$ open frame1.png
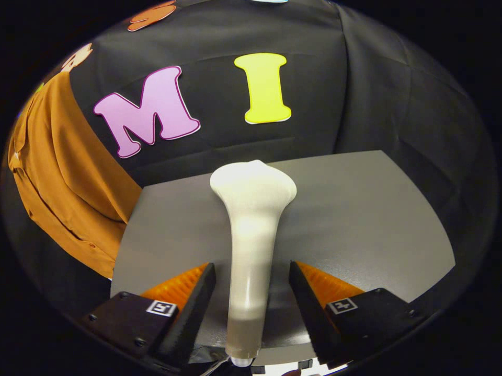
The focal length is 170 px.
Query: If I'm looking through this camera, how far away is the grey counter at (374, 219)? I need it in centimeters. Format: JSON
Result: {"estimate_cm": 18.8}
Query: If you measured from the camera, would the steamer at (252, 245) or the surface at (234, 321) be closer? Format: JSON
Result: {"estimate": "surface at (234, 321)"}
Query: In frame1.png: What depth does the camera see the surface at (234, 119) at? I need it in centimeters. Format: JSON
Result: {"estimate_cm": 55.1}
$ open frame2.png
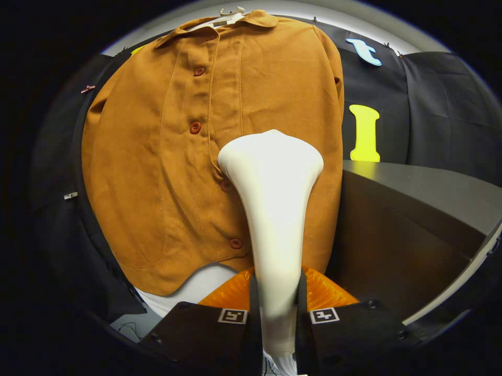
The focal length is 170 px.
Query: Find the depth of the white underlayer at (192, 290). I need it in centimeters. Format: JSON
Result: {"estimate_cm": 18.7}
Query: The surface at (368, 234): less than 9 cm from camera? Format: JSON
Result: {"estimate": false}
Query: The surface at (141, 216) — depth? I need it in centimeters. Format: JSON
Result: {"estimate_cm": 18.9}
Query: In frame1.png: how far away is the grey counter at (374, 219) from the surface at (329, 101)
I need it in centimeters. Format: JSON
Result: {"estimate_cm": 57.9}
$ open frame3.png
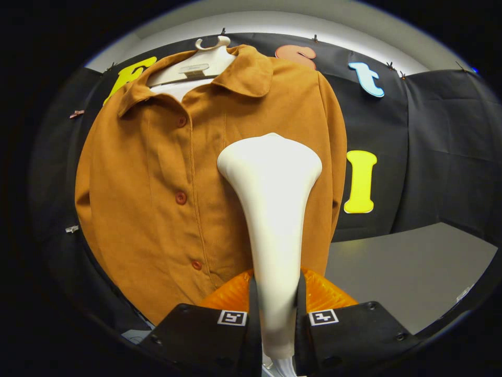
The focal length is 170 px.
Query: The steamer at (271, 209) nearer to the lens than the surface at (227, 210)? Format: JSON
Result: {"estimate": true}
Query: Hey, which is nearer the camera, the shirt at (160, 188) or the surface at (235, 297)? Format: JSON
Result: {"estimate": "surface at (235, 297)"}
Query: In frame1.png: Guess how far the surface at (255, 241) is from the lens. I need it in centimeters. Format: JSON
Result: {"estimate_cm": 16.6}
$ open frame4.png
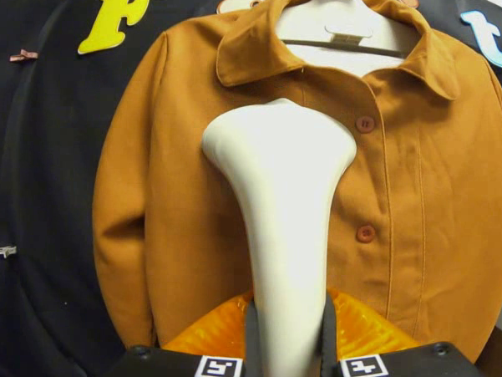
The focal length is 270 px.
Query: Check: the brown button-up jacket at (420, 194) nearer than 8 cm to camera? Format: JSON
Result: {"estimate": false}
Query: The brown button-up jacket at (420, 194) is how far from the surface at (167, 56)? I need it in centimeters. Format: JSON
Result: {"estimate_cm": 26.5}
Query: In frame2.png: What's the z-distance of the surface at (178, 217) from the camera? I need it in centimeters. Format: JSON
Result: {"estimate_cm": 19.4}
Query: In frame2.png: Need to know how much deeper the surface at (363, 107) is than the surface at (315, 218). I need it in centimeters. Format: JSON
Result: {"estimate_cm": 37.4}
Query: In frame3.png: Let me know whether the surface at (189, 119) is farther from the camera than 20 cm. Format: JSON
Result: {"estimate": false}
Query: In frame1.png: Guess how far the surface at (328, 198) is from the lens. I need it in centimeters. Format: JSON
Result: {"estimate_cm": 22.9}
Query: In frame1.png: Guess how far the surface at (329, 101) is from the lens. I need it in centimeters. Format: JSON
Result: {"estimate_cm": 53.7}
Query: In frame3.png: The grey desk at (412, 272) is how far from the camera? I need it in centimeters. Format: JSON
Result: {"estimate_cm": 15.3}
